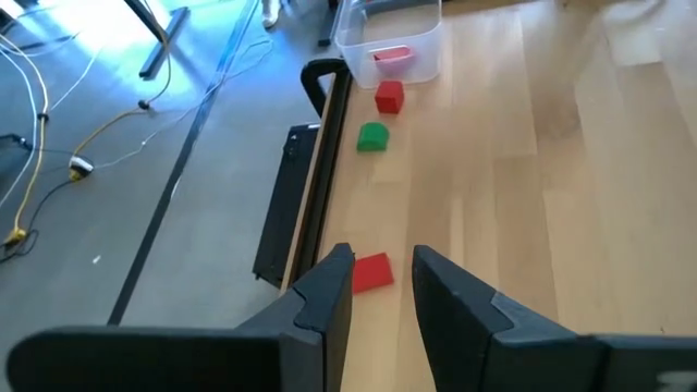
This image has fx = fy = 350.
The Euclidean distance from the gripper fingertips to the green block at [374, 136] is 35.6 cm.
In the wrist view, the vertical jog that puts the tool tip in line with the red block at [371, 268] is 13.7 cm down.
For the fingertips to be even with the red block at [371, 268], the arm must advance 22.5 cm.
